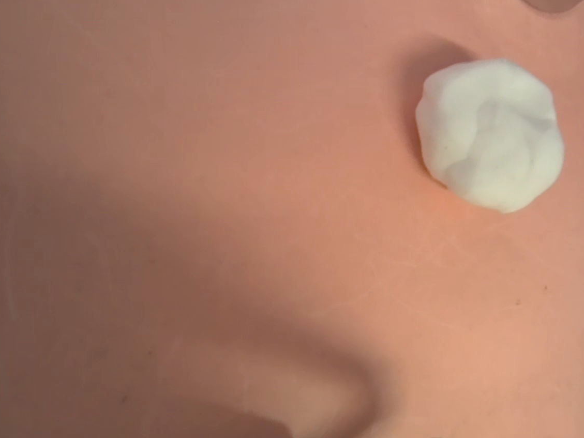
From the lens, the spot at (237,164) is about 4 in away.
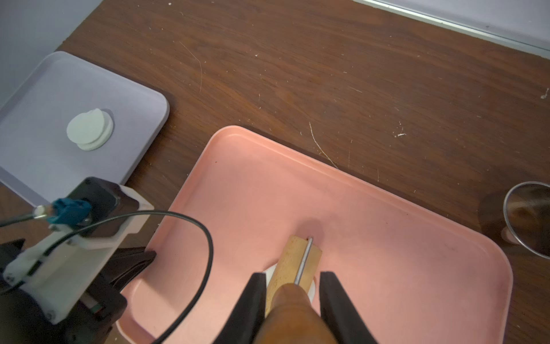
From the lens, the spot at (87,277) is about 5 in away.
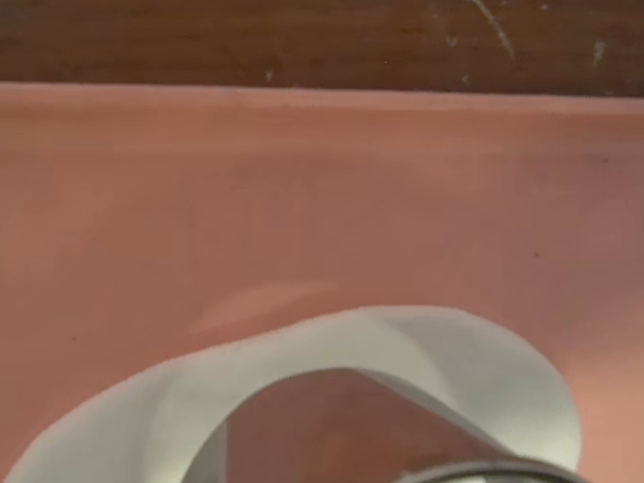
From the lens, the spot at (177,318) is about 5 in away.
